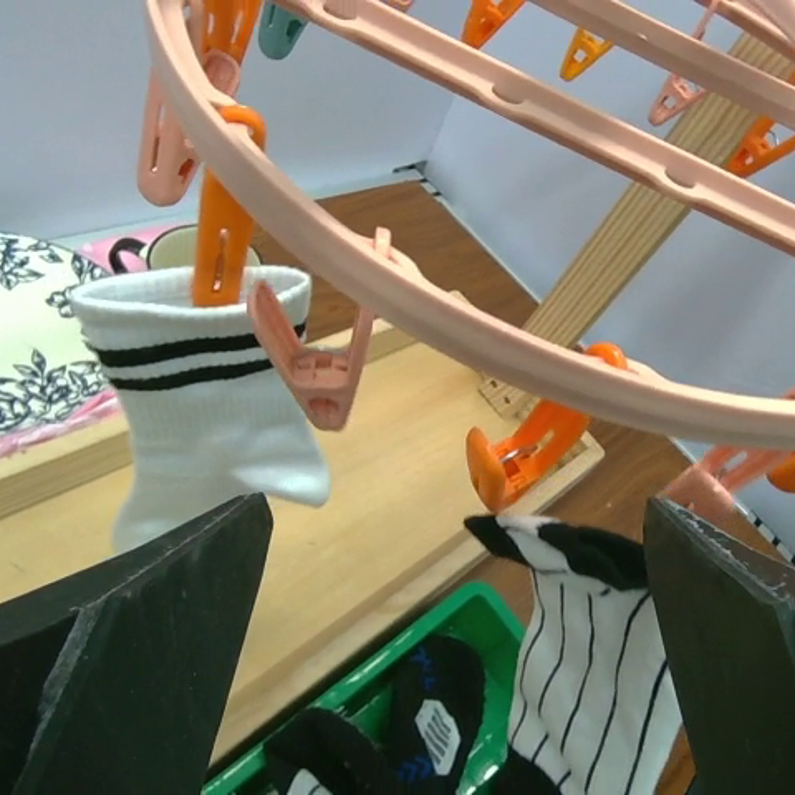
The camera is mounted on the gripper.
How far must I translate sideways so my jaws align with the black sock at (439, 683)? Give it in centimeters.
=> Left by 2.7 centimeters
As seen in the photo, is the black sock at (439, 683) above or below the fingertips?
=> Below
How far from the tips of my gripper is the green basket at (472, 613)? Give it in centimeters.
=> Around 37.2 centimeters
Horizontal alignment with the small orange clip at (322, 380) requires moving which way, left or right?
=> Left
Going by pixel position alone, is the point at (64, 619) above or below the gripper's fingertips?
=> Below
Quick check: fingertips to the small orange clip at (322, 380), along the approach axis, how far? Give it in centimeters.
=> Around 5.2 centimeters
